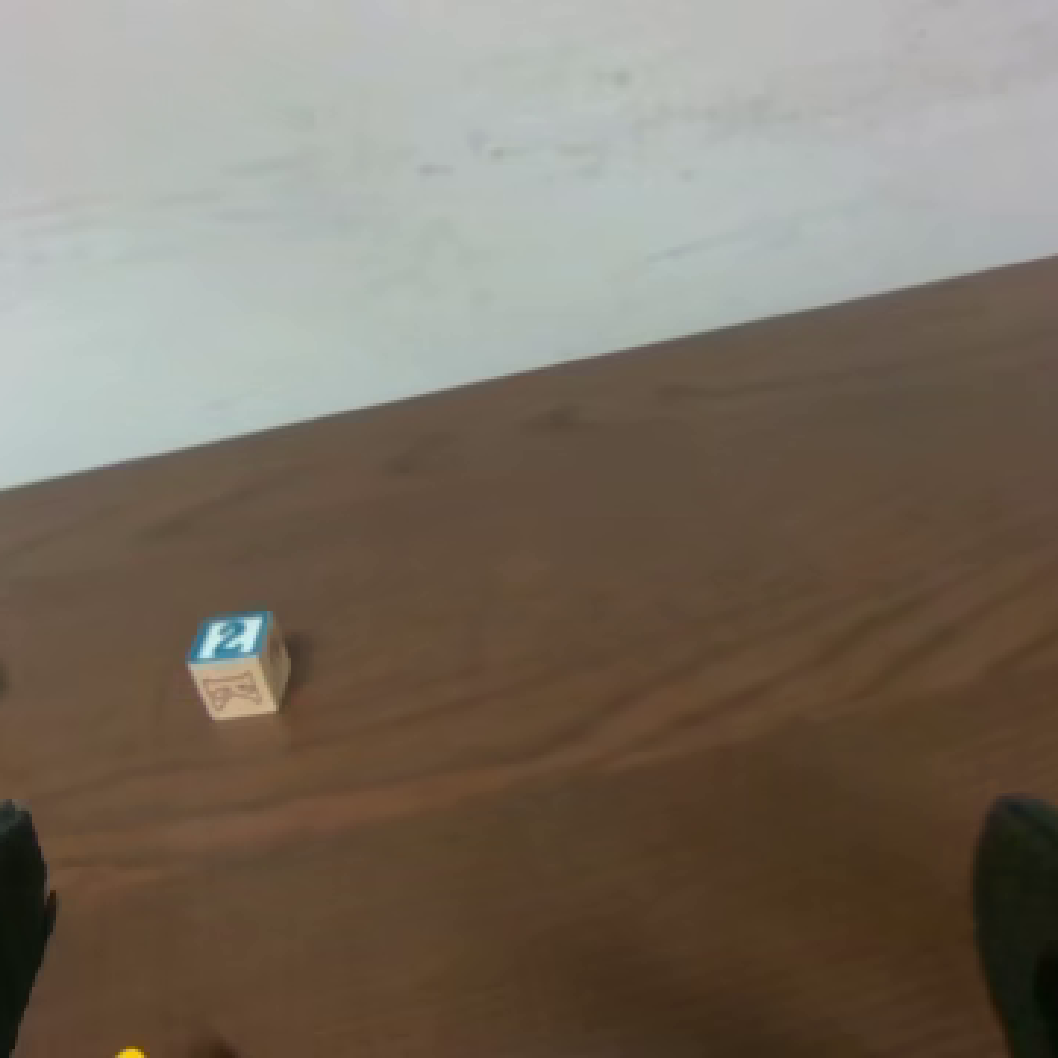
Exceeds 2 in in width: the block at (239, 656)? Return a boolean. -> False
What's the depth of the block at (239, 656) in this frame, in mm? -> 368 mm.
